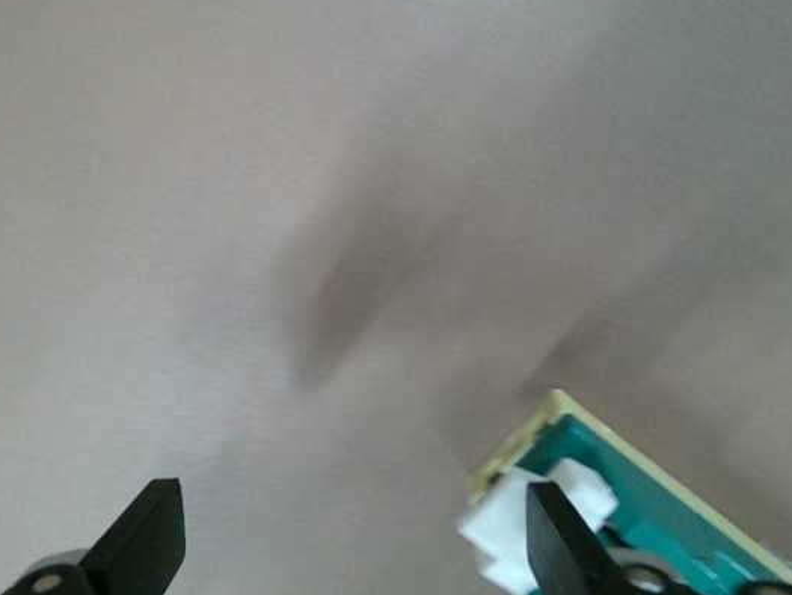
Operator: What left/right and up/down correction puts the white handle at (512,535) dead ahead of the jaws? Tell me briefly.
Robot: Roughly 4.2 centimeters right and 0.9 centimeters down.
